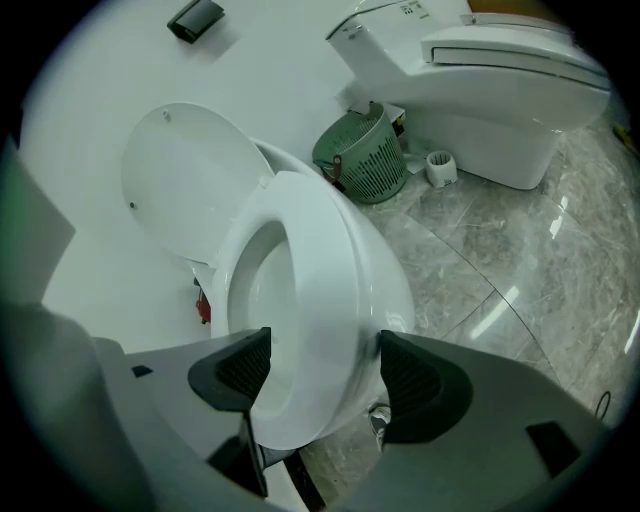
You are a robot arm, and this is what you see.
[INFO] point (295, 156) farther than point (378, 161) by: 6.7 in
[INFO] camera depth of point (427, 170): 18.5 in
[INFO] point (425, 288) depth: 16.1 in
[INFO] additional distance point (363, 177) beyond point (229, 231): 6.3 in
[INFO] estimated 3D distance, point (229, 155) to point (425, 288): 24.6 in
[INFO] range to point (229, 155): 10.3 in
